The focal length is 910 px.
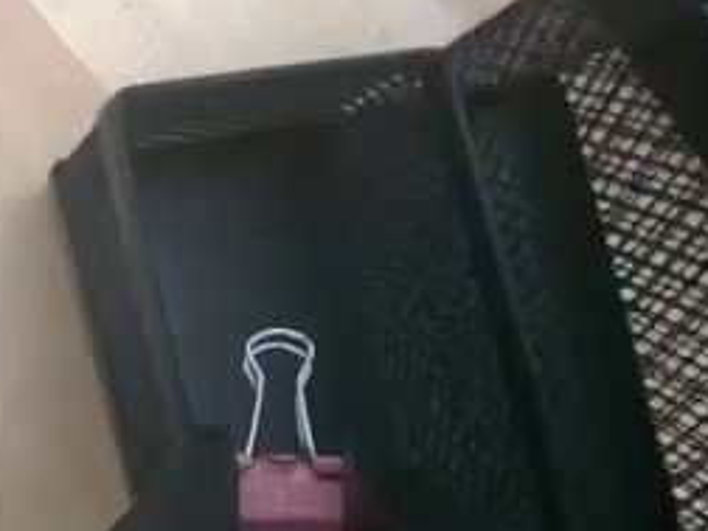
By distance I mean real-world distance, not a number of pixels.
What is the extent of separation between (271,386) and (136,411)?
1.09 inches

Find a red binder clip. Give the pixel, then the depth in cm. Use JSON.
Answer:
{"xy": [287, 493], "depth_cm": 9.9}

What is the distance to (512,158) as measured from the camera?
0.575 ft

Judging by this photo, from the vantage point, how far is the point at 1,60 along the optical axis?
0.471 ft

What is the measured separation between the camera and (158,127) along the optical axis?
142 millimetres

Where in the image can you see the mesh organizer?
(633, 262)

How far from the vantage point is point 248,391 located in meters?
0.154

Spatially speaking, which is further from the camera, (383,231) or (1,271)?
(383,231)

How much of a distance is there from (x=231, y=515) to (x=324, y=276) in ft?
0.277

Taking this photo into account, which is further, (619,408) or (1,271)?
(619,408)

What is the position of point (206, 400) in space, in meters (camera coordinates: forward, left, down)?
(0.150, 0.025, 0.023)

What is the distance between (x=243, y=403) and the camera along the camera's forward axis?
153mm

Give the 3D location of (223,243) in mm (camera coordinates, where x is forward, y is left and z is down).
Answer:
(156, 23, -4)

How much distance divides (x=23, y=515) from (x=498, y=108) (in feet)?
0.357

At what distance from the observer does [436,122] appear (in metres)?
0.151

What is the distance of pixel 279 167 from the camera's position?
0.163 metres

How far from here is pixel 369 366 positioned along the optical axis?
0.539ft

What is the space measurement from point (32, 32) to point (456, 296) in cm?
8.2
